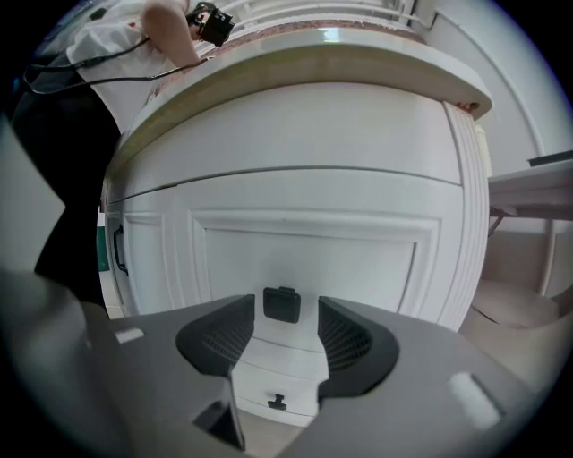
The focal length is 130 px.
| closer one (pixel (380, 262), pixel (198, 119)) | pixel (380, 262) |
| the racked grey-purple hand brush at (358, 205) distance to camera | racked grey-purple hand brush not found |
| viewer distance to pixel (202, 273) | 12.7 cm |
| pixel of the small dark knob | (281, 305) |
